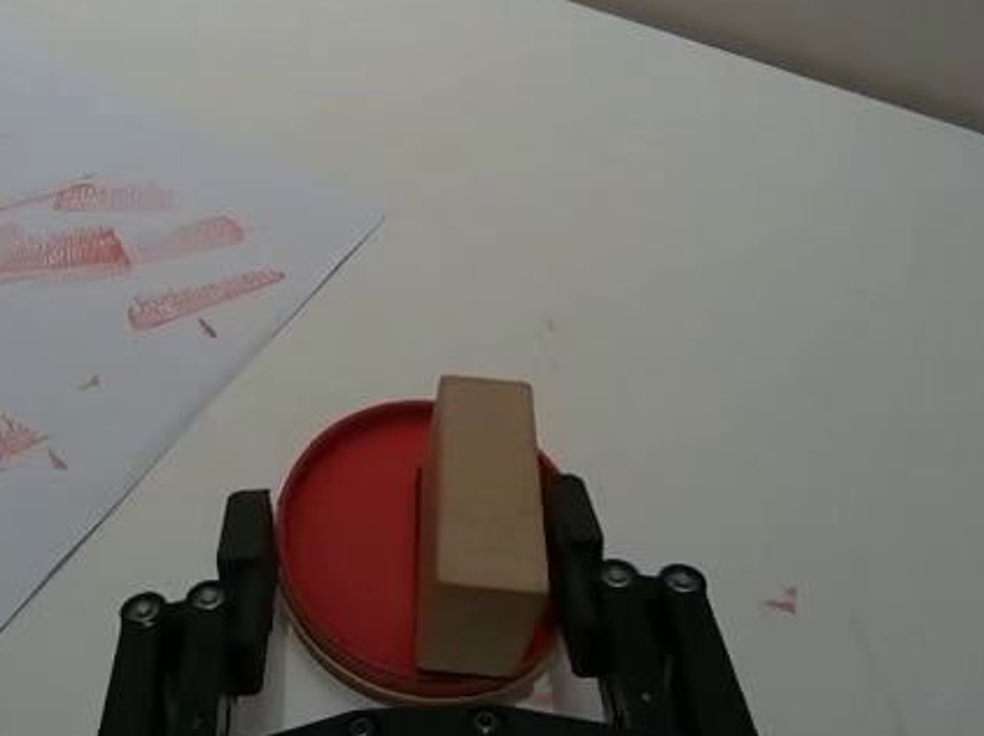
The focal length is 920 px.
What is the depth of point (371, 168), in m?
0.285
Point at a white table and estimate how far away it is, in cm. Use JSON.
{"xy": [758, 238], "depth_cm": 28.1}
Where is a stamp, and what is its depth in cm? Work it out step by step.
Pixel: (479, 518)
Edge pixels: (481, 676), (487, 378)
Size in the image = √((487 − 481)² + (676 − 378)²) = 298 px
True size ≈ 5.3 cm
Distance from the camera = focal length × true size ÷ size in the image = 920 × 5.3 ÷ 298 = 16.4 cm
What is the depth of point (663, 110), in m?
0.321
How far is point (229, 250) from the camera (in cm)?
25.6
